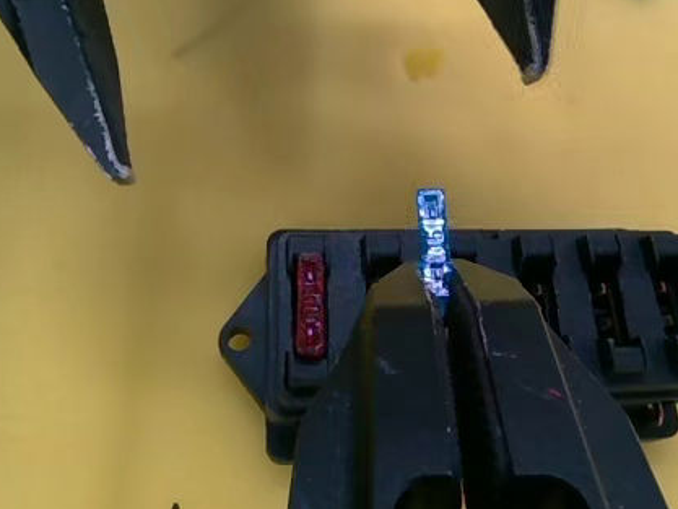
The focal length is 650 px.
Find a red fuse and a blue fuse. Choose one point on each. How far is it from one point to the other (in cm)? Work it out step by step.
Red fuse: at (311, 316), depth ≈ 12.1 cm
Blue fuse: at (434, 267), depth ≈ 9.8 cm
Offset across the image ≈ 2.4 cm
Depth offset = 12.1 − 9.8 = 2.3 cm
Straight-line distance = √(offset across the image² + depth offset²) = √(2.4² + 2.3²) = 3.3 cm
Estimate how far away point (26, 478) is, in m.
0.13
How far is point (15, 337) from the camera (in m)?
0.14
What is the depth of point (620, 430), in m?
0.07
